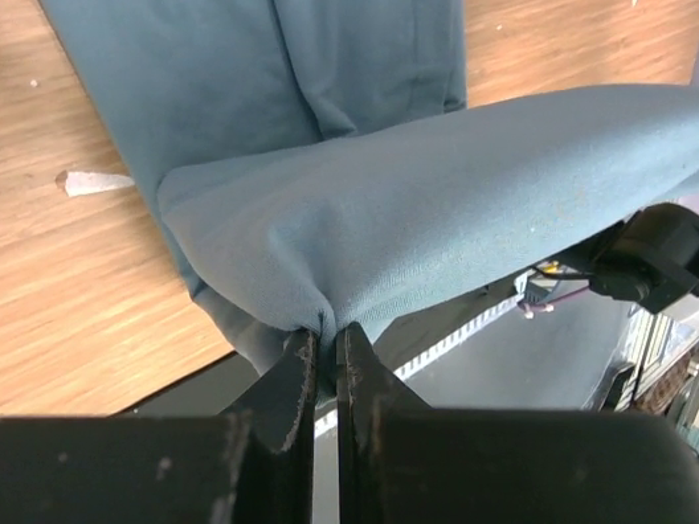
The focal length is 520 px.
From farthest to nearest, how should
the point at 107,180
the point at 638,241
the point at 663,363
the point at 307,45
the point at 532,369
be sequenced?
the point at 663,363 → the point at 532,369 → the point at 638,241 → the point at 307,45 → the point at 107,180

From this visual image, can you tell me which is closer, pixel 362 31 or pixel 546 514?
pixel 546 514

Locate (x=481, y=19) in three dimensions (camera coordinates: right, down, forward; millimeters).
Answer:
(96, -176, 376)

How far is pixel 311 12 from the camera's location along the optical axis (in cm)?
28.9

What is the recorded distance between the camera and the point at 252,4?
0.273 meters

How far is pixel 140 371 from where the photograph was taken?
0.321 m

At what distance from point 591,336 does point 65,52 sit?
0.712m

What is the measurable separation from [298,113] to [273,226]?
174 millimetres

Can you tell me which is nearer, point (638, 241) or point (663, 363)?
point (638, 241)

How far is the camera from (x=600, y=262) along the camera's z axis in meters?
0.462

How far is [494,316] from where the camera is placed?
21.53 inches

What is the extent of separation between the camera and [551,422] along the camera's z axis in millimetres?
34

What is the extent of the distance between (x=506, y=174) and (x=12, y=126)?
0.214 metres

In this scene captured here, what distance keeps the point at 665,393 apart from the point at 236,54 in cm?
119.7

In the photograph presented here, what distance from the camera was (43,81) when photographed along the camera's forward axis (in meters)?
0.230

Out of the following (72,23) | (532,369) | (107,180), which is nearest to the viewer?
(72,23)

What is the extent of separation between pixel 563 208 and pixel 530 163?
0.72 inches

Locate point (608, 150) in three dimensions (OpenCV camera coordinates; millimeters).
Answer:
(85, -37, 171)

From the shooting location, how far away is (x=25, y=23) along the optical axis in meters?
0.218

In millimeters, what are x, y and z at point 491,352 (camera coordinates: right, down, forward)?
(157, 100, 575)

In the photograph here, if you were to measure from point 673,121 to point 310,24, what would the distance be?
193 mm

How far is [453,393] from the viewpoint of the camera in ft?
1.835

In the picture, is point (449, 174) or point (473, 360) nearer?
point (449, 174)
